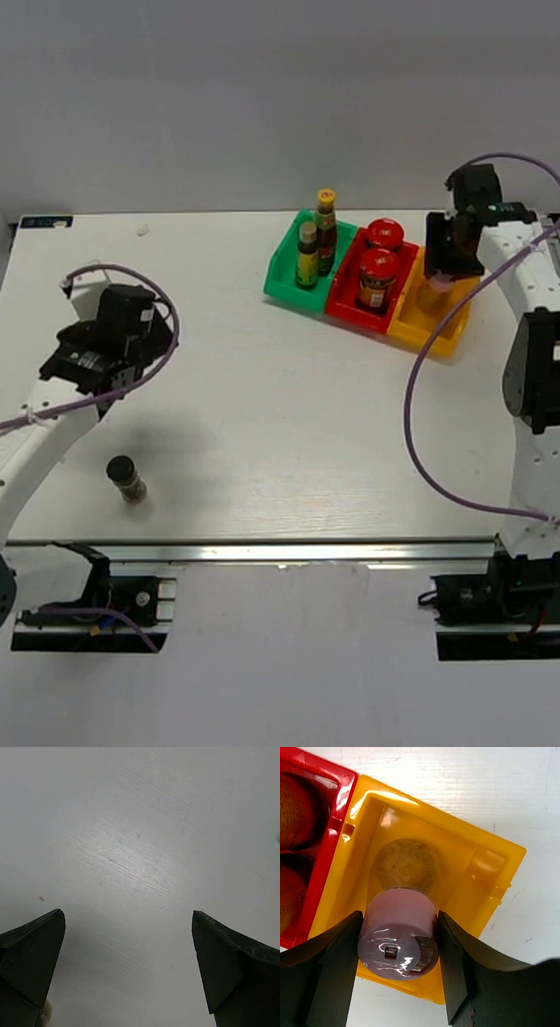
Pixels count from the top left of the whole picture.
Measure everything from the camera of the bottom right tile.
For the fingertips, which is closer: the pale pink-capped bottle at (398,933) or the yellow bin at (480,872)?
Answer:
pale pink-capped bottle
